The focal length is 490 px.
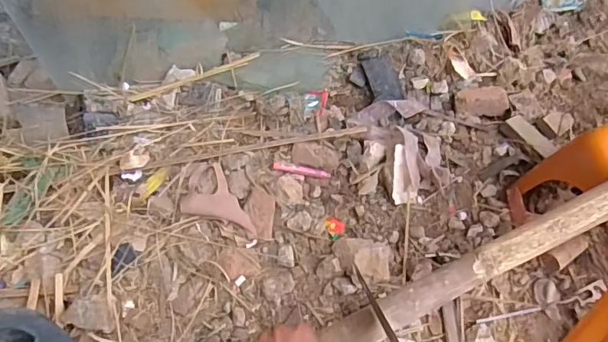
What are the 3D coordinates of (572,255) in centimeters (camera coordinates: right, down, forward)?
(40.7, 12.8, 74.2)

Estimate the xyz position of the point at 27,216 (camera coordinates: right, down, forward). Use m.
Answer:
(-0.411, 0.068, 0.729)

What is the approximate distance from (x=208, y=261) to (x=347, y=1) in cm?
56.1

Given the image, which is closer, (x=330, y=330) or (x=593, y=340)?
(x=330, y=330)

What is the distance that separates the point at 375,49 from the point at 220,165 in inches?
15.73

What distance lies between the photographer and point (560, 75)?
3.138ft

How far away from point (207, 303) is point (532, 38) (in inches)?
33.40

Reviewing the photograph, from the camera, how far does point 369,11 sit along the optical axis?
96.2 cm

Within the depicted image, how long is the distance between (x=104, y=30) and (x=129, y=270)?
0.413 m

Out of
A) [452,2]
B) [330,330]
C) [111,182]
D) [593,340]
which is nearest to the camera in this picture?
[330,330]

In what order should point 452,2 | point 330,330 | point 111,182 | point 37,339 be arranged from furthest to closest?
1. point 452,2
2. point 111,182
3. point 330,330
4. point 37,339

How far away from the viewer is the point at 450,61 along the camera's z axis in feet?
3.110

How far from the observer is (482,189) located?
2.709 feet

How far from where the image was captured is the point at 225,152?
0.813m

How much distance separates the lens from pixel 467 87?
0.932 meters

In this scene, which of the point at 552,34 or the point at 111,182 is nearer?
the point at 111,182

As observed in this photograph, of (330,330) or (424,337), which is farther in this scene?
(424,337)

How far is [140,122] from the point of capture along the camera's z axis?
2.704 ft

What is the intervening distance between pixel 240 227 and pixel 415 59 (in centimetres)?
48.2

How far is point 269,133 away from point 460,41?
1.454ft

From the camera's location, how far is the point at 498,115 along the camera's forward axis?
0.895 meters

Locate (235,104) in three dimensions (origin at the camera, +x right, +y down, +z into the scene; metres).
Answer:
(-0.121, -0.117, 0.864)

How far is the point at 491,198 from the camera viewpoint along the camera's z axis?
807mm
